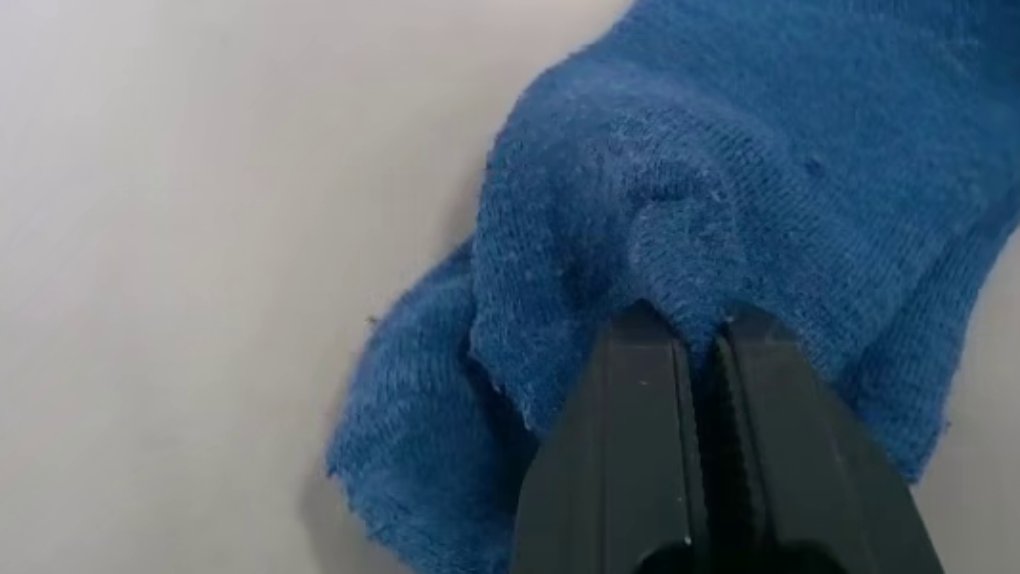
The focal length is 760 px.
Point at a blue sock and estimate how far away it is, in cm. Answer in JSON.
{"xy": [814, 132], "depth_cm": 13.6}
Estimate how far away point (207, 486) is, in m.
0.108
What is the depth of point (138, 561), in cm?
10.3
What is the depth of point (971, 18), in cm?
15.1
